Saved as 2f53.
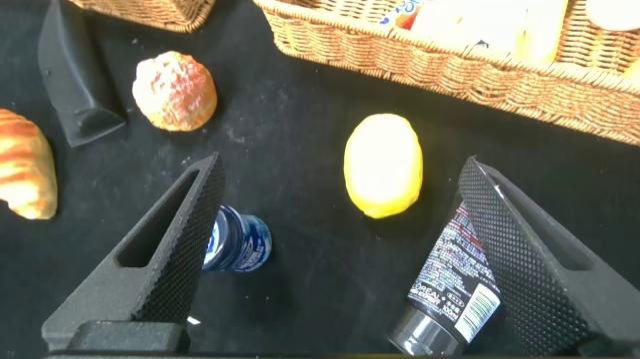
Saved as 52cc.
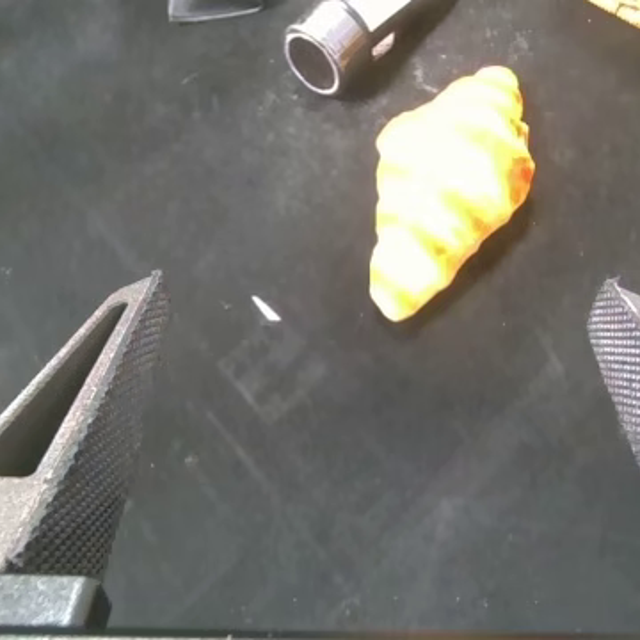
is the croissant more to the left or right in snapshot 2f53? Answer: Left.
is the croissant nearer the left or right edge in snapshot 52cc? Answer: Right.
